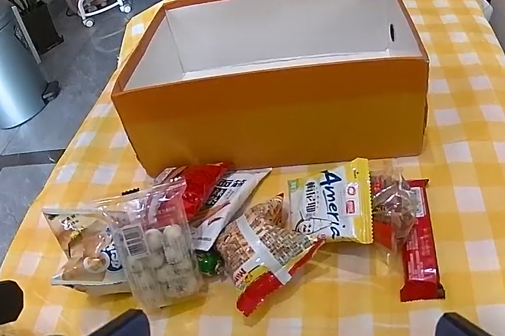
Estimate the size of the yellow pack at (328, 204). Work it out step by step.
True size ~ 6.2 cm
Edge pixels: (326, 168), (330, 241)
Size in the image = sqrt((330 - 326)**2 + (241 - 168)**2) = 73 px
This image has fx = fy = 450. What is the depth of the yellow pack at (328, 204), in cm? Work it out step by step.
Distance from the camera = focal length * true size / size in the image = 450 * 6.2 / 73 = 38.2 cm
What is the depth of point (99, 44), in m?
1.704
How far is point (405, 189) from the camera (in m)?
0.356
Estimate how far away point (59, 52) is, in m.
1.740
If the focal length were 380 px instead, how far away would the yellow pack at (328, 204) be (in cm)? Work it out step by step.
Distance from the camera = focal length * true size / size in the image = 380 * 6.2 / 73 = 32.3 cm
